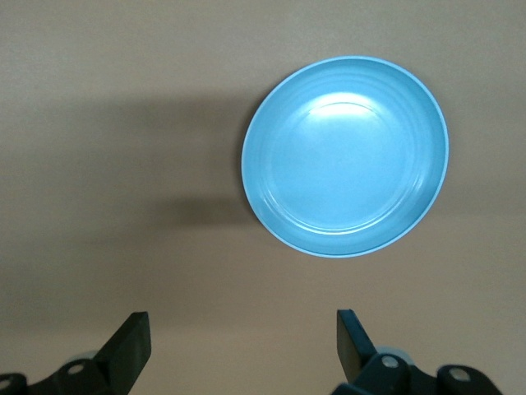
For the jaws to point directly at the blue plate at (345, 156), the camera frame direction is up.
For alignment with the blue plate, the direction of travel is right.
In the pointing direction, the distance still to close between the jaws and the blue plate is 165 mm.
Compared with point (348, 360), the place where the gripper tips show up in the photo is higher.
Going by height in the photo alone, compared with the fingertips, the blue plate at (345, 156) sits higher.
